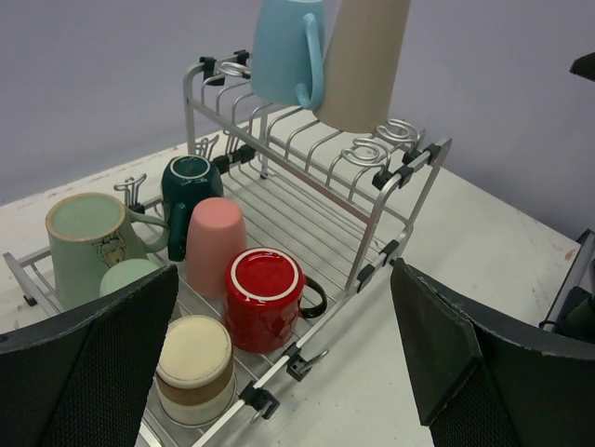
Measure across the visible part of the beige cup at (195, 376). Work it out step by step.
Physical size ≈ 10.4 cm
Endpoints: (195, 316), (195, 426)
Apparent size = 426 - 316 = 110 px
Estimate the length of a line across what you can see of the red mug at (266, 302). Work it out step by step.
Physical size ≈ 10.5 cm
Endpoints: (232, 260), (291, 332)
Apparent size = √((291 - 232)² + (332 - 260)²) = 93 px
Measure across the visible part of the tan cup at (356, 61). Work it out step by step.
Physical size ≈ 7.2 cm
Endpoints: (326, 55), (396, 69)
Apparent size = √((396 - 326)² + (69 - 55)²) = 71 px
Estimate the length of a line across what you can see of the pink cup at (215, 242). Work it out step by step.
Physical size ≈ 12.2 cm
Endpoints: (213, 297), (218, 198)
Apparent size = √((218 - 213)² + (297 - 198)²) = 99 px
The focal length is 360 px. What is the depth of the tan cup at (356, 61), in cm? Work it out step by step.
Distance = focal length × physical size / apparent size = 360 × 7.2 / 71 = 36.5 cm
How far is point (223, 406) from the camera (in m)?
0.339
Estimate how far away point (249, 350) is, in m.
0.395
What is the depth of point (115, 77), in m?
0.614
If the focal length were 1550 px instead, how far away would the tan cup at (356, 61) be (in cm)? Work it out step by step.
Distance = focal length × physical size / apparent size = 1550 × 7.2 / 71 = 157.2 cm
